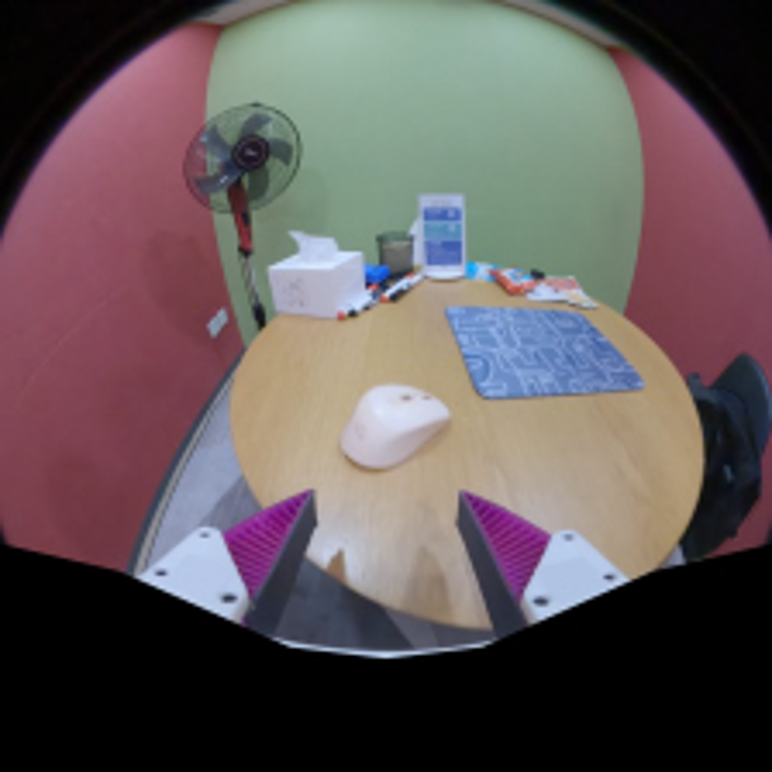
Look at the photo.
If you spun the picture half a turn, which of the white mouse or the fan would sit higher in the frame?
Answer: The white mouse
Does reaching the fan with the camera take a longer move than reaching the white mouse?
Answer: Yes
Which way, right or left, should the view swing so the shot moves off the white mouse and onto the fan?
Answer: Left
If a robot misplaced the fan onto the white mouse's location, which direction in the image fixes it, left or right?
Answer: Left
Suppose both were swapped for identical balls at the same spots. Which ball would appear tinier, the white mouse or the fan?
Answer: The fan
